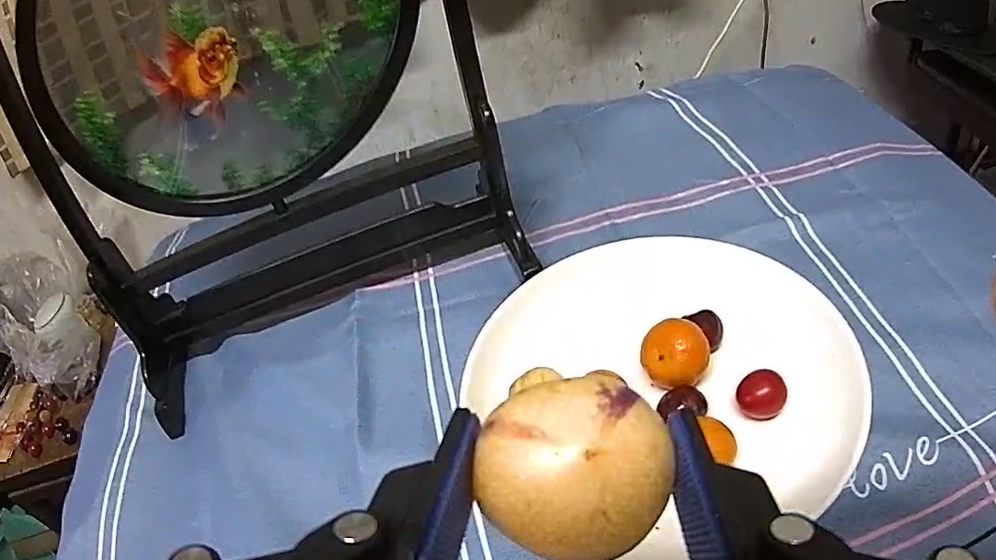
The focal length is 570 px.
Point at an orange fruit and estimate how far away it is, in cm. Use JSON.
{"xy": [675, 347], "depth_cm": 34.3}
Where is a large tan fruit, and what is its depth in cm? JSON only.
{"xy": [573, 459], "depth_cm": 9.9}
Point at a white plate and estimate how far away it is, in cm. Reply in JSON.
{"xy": [583, 314], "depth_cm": 41.1}
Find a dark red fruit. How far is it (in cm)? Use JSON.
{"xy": [762, 389], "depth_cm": 32.5}
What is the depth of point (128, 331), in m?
0.363
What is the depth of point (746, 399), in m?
0.329
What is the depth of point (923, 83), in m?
1.034
